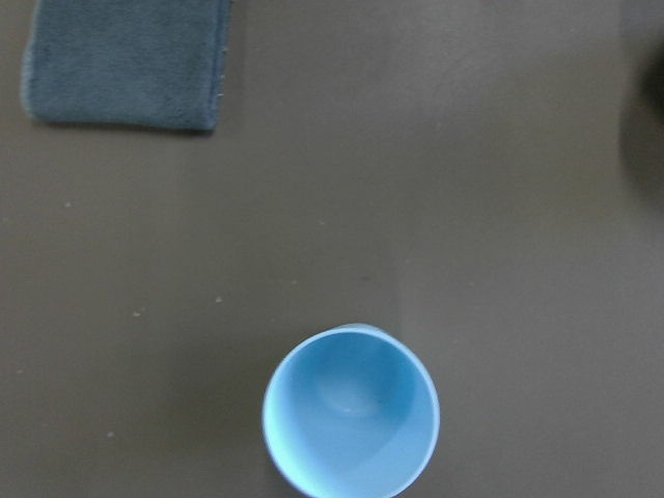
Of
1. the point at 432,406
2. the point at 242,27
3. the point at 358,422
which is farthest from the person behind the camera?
the point at 242,27

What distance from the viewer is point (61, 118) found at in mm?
302

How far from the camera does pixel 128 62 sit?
29.8cm

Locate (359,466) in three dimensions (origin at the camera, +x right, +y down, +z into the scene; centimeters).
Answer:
(1.3, 10.7, 23.4)

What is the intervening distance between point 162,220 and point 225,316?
0.073 meters

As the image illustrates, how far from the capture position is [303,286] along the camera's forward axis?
0.968ft

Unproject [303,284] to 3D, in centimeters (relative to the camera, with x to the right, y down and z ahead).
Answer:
(-1.8, 2.3, 29.5)

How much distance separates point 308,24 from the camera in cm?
29.8

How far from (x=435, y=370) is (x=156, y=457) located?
182 mm

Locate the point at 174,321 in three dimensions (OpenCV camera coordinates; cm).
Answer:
(-9.9, 4.6, 30.1)

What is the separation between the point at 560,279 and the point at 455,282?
6.1 cm

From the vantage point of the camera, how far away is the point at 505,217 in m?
0.286

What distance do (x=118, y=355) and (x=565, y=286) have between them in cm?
27.7

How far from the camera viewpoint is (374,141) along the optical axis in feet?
0.962

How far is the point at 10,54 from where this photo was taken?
314 millimetres

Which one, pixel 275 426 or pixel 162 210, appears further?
pixel 162 210

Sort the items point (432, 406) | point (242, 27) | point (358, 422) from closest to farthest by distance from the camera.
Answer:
point (432, 406), point (358, 422), point (242, 27)

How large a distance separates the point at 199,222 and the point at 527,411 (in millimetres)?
229

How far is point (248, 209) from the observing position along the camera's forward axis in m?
0.299

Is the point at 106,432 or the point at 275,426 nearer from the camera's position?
the point at 275,426

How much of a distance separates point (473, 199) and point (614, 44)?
12.4 cm

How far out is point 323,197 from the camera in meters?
0.295

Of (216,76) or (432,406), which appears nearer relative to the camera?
(432,406)
